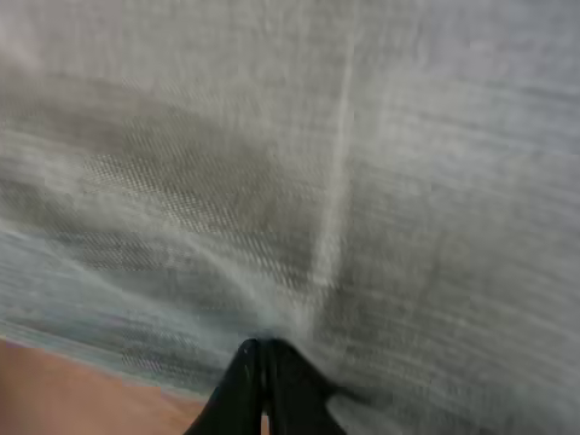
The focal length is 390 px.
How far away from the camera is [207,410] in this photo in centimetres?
6.1

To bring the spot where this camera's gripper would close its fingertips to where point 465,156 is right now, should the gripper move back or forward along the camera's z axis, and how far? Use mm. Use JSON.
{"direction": "back", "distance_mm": 20}

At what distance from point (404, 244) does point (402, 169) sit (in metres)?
0.016

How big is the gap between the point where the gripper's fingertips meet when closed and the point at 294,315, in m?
0.012

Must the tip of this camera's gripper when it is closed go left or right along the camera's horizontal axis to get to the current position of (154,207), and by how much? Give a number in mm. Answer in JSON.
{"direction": "left", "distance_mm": 31}

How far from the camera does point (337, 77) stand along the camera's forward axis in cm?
7.9

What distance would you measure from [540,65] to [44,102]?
119mm

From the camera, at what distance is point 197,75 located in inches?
3.51

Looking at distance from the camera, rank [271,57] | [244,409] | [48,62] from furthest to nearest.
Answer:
[48,62]
[271,57]
[244,409]

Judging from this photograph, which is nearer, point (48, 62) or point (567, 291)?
point (567, 291)

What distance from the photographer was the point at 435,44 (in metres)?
0.071

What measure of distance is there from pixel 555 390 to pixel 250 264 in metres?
0.068

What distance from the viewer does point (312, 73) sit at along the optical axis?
8.0 centimetres

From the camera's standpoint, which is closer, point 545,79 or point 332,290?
point 545,79

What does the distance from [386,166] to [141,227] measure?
0.065 metres

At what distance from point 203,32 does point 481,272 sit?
0.077 meters

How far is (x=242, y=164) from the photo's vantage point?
9.2 centimetres

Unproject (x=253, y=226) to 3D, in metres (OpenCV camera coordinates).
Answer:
(-0.009, 0.002, 0.095)

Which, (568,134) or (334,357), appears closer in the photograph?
(568,134)

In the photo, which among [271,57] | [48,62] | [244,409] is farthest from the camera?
[48,62]

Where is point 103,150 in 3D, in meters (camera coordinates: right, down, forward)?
(-0.050, -0.018, 0.103)

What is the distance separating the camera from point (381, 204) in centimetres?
8.4

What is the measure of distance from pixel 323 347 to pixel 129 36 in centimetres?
8.8

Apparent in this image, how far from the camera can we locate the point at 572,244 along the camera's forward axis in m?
0.071

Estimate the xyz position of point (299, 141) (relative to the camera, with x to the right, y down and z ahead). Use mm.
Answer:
(2, -17, 86)

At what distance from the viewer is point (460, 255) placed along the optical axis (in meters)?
0.080

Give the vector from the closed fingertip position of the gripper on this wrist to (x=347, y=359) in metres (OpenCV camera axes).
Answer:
(0.018, 0.000, 0.000)
